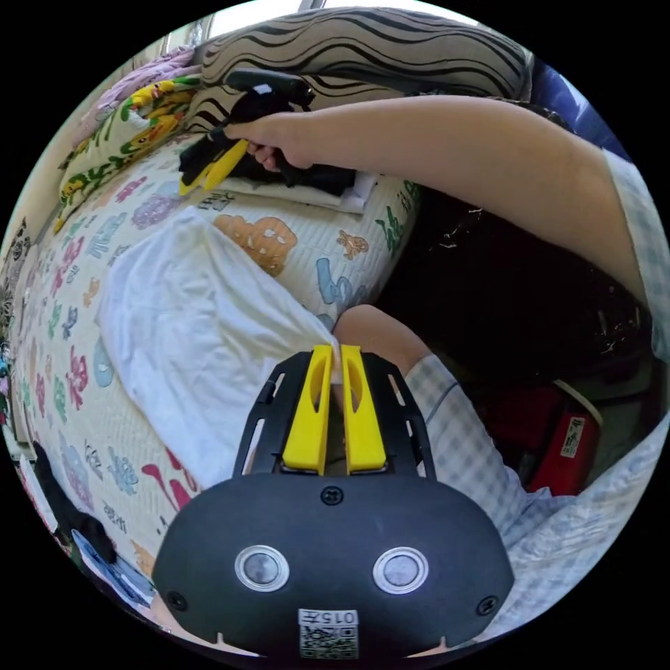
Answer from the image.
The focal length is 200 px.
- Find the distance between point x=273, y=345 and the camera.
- 9.2 inches
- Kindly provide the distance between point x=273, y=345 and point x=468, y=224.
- 13.2 inches
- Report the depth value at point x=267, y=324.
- 9.4 inches
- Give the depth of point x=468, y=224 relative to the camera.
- 9.0 inches
